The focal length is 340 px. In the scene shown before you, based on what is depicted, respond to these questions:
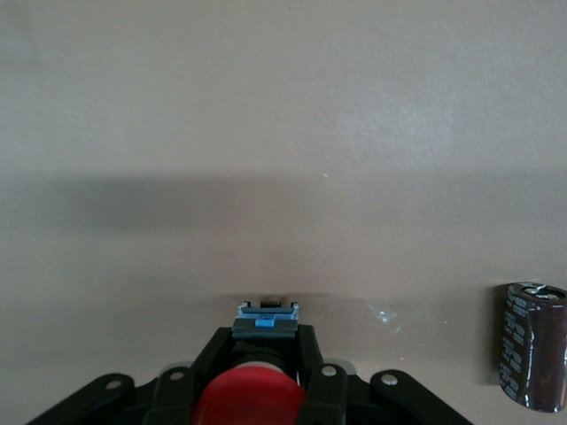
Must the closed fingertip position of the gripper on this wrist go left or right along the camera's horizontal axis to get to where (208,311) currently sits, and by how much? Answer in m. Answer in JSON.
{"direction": "left", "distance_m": 0.034}

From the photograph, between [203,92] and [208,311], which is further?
[208,311]

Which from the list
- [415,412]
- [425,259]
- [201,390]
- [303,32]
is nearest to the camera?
[415,412]

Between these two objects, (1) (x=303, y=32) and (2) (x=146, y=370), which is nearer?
(1) (x=303, y=32)

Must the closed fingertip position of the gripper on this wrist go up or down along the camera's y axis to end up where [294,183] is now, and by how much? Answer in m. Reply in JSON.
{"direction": "up", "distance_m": 0.080}

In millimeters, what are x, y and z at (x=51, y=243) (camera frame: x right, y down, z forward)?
(-130, 15, 189)

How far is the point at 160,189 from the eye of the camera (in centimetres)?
18.4

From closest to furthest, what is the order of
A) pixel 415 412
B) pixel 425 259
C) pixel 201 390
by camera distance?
pixel 415 412
pixel 201 390
pixel 425 259

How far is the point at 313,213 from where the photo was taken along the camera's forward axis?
7.37 inches

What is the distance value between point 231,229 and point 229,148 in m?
0.044

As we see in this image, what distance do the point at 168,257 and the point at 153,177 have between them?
4.5cm

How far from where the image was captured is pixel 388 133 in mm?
180

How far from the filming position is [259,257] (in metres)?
0.191

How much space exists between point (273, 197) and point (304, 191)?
0.017 meters

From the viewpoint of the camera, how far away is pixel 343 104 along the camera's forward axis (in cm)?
17.7

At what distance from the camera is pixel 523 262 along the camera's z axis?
19.4cm

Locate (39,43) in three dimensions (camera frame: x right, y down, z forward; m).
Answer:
(-0.123, -0.086, 0.170)

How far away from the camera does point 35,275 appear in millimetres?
192

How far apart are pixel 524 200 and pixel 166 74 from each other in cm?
20.3

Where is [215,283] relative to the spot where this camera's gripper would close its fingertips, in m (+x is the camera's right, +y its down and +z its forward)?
(-0.029, -0.024, 0.030)

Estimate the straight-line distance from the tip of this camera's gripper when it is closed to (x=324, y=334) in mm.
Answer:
49

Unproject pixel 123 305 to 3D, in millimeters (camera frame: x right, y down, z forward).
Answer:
(-93, 51, 196)

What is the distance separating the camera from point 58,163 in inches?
7.12

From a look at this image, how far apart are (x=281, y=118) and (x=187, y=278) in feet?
0.335

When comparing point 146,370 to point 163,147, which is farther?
point 146,370

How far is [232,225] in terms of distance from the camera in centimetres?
18.8

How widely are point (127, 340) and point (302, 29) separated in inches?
7.74
